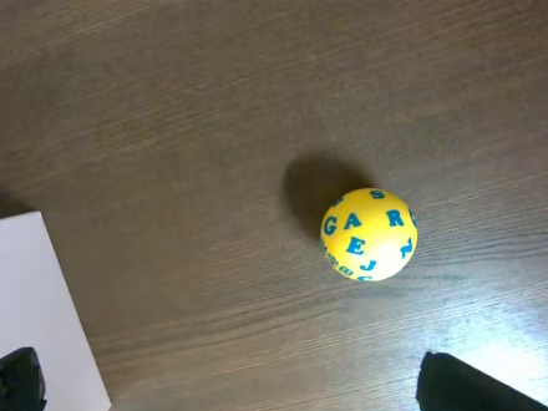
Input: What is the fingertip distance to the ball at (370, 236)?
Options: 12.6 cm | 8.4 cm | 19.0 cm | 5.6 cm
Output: 19.0 cm
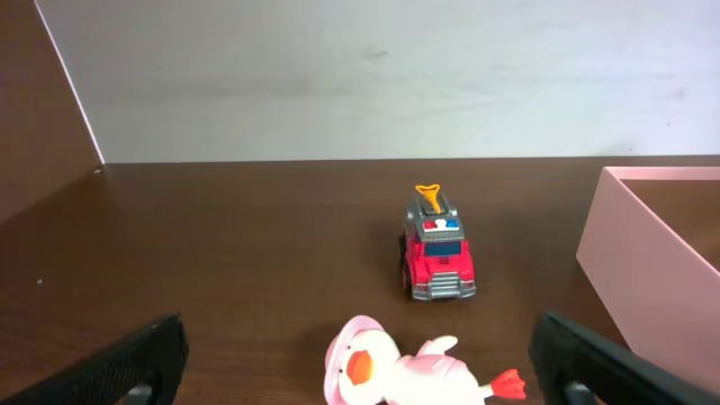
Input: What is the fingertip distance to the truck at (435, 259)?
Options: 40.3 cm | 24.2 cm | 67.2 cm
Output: 24.2 cm
